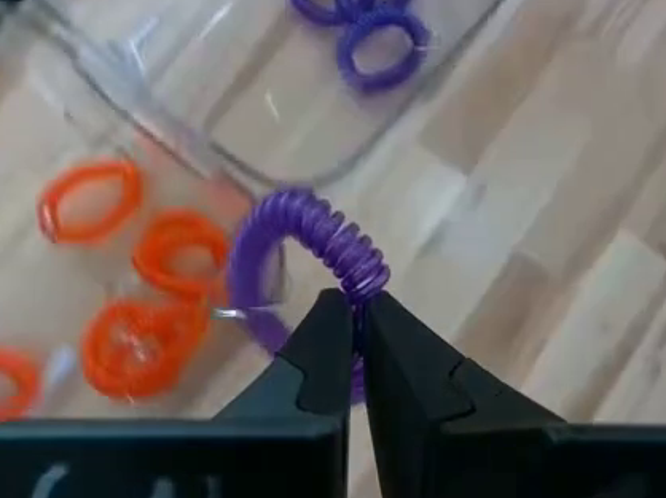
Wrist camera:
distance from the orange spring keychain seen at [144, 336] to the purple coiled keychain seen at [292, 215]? Approximately 18.2 cm.
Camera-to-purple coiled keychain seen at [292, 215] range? The purple coiled keychain seen at [292, 215] sits about 12.0 cm away.
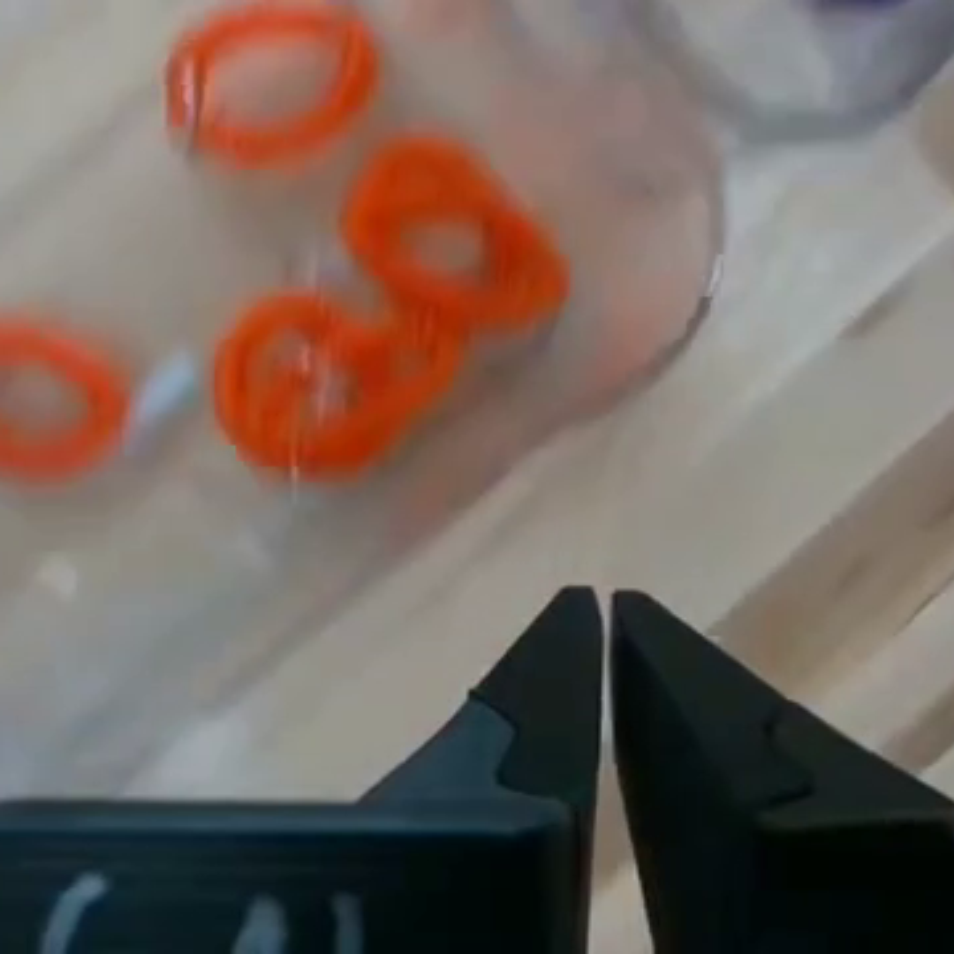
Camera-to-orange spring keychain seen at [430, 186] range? The orange spring keychain seen at [430, 186] sits about 24.2 cm away.
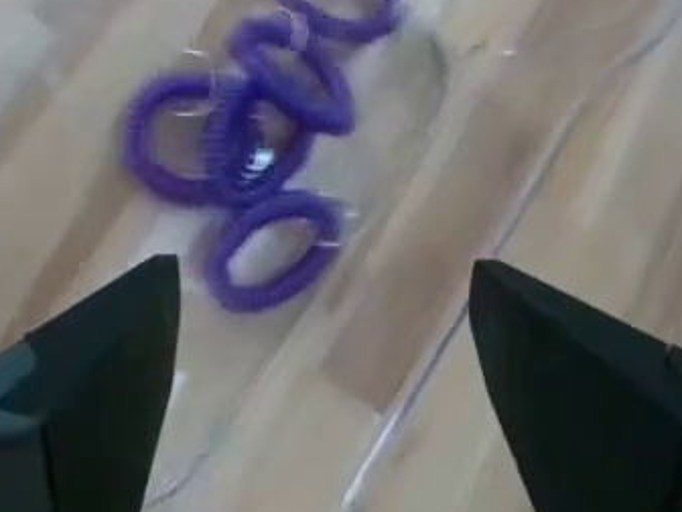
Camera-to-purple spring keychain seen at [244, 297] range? The purple spring keychain seen at [244, 297] sits about 25.0 cm away.
